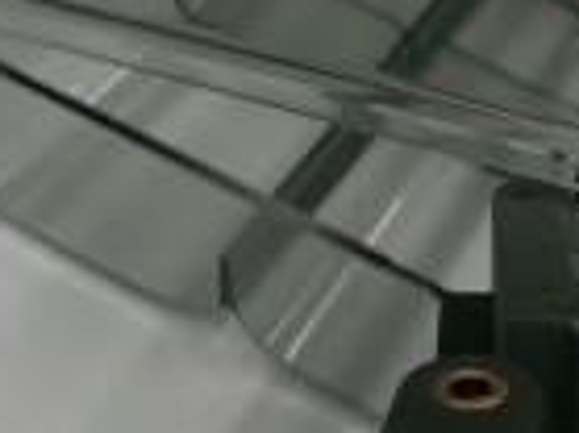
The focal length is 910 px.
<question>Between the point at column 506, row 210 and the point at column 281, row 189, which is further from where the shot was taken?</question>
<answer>the point at column 281, row 189</answer>
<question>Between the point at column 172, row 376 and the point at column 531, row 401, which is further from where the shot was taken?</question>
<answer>the point at column 172, row 376</answer>
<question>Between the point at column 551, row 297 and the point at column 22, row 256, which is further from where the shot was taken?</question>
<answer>the point at column 22, row 256</answer>
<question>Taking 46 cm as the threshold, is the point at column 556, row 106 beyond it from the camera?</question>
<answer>no</answer>
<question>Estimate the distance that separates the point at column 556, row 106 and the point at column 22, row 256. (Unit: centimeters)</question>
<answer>11.3 cm</answer>
